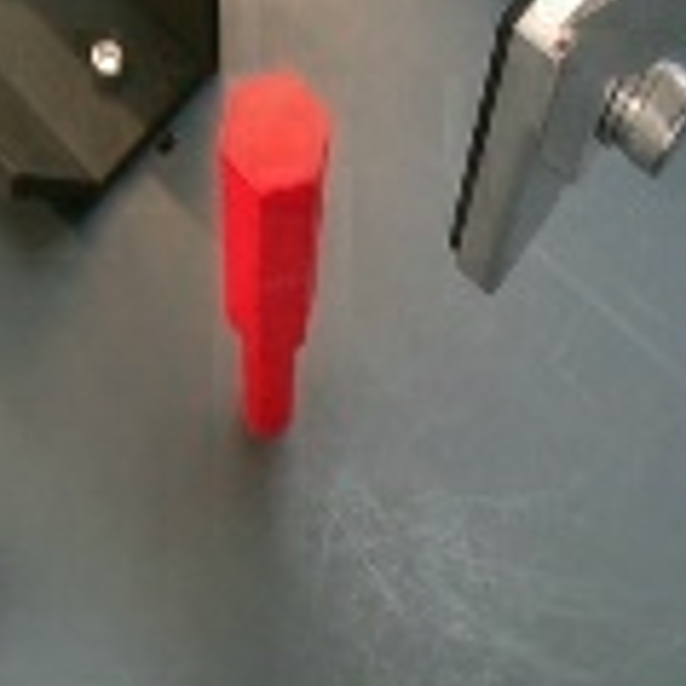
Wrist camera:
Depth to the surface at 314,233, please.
Around 188 mm.
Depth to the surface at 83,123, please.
Around 283 mm.
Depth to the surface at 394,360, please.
Around 273 mm.
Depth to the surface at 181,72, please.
Around 294 mm.
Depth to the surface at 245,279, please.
Around 196 mm.
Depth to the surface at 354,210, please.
Around 289 mm.
